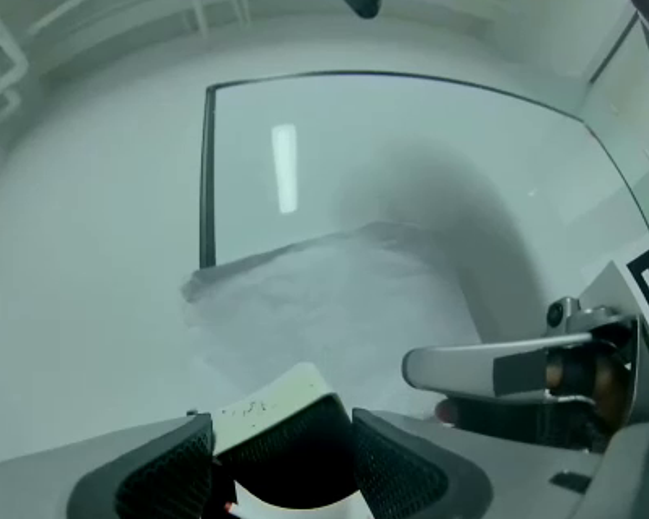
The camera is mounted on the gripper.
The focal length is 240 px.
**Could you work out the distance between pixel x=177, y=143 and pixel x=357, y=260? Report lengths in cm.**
roughly 34.4 cm

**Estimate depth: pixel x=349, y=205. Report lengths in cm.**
roughly 30.6 cm

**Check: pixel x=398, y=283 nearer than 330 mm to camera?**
yes

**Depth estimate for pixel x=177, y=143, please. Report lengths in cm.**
roughly 34.4 cm

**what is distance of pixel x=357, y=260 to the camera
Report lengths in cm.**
roughly 25.6 cm

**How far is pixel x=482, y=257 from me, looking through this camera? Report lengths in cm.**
roughly 29.4 cm

